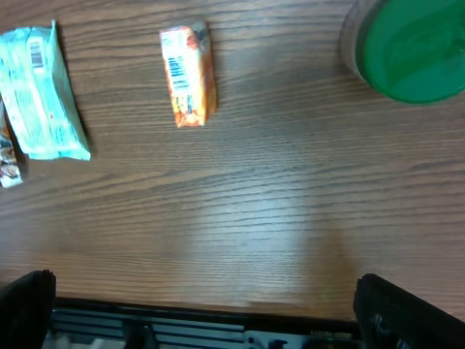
Horizontal move in the image needed to bring the teal packet @ x=25, y=56 to the lid @ x=429, y=40: right.
the lid @ x=429, y=40 is the destination; in depth from the camera, the teal packet @ x=25, y=56 goes closer
The vertical direction in the image that takes the gripper away from the lid @ x=429, y=40 is down.
